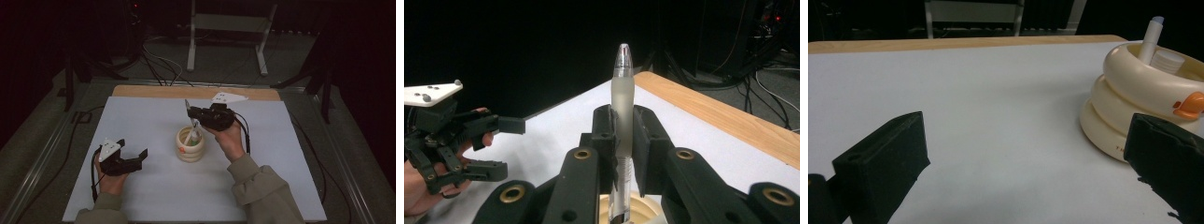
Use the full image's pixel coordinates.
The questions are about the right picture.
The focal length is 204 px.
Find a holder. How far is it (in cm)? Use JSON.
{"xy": [1135, 98], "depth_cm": 17.4}
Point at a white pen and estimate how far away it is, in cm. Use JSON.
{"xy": [1151, 37], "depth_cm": 20.3}
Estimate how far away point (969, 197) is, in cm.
16.3
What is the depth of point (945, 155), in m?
0.190
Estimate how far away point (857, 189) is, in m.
0.056
